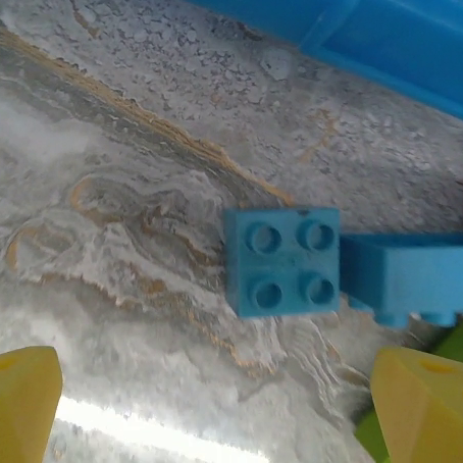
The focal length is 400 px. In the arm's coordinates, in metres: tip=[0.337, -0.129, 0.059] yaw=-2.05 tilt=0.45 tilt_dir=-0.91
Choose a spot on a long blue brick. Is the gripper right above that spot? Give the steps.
Long blue brick: at (434, 277)
Spot straight below the gripper: (190, 317)
Gap right in the picture ≈ 0.065 m
Gap up in the picture ≈ 0.017 m
Picture right, in the arm's axes = (cos(yaw), sin(yaw)) = (cos(-2.05), sin(-2.05)) = (-0.461, -0.887)
Picture up, in the arm's axes = (-sin(yaw), cos(yaw)) = (0.887, -0.461)
Move = gap right * picture right + gap up * picture up = 0.065 * (-0.461, -0.887) + 0.017 * (0.887, -0.461) = (-0.015, -0.065) m
Target = tip + move = (0.337, -0.129) + (-0.015, -0.065) = (0.322, -0.194) m
Distance to move = sqrt((-0.015)^2 + (-0.065)^2) = 0.067 m
Lined up (within 0.02 m)? 0.067 >= 0.02, so no
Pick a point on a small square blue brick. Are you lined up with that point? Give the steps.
Small square blue brick: at (281, 261)
Spot straight below the gripper: (190, 317)
Gap right in the picture ≈ 0.024 m
Gap up in the picture ≈ 0.021 m
Picture right, in the arm's axes = (cos(yaw), sin(yaw)) = (cos(-2.05), sin(-2.05)) = (-0.461, -0.887)
Picture up, in the arm's axes = (-sin(yaw), cos(yaw)) = (0.887, -0.461)
Move = gap right * picture right + gap up * picture up = 0.024 * (-0.461, -0.887) + 0.021 * (0.887, -0.461) = (0.008, -0.031) m
Target = tip + move = (0.337, -0.129) + (0.008, -0.031) = (0.345, -0.160) m
Distance to move = sqrt(0.008^2 + (-0.031)^2) = 0.032 m
Lined up (within 0.02 m)? 0.032 >= 0.02, so no
